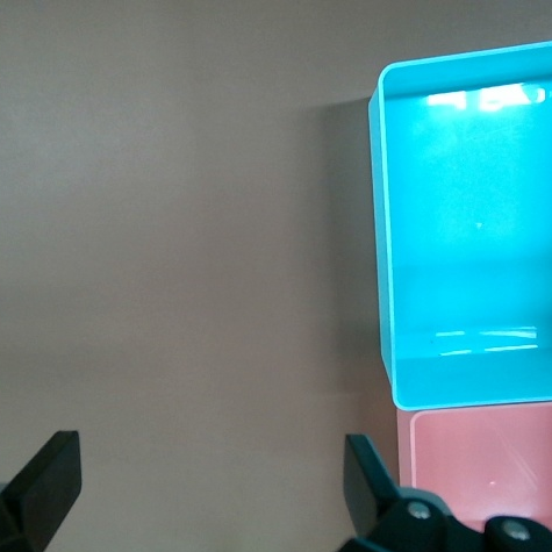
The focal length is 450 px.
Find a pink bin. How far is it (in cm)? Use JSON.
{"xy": [538, 461], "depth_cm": 54.5}
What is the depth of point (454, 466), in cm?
55.4
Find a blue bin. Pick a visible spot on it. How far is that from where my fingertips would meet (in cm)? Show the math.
Where the fingertips would meet: at (216, 444), depth ~ 16.4 cm
Blue bin: at (494, 140), depth ~ 47.0 cm
Forward = object depth - fingertip depth = 47.0 - 16.4 = 30.6 cm
Right of the fingertips ~ 27.3 cm
Down from the fingertips ~ -20.8 cm
Total distance = sqrt(forward**2 + right**2 + down**2) = sqrt(30.6**2 + 27.3**2 + (-20.8)**2) = 46.0 cm
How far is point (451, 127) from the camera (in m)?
0.470
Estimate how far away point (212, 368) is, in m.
0.548
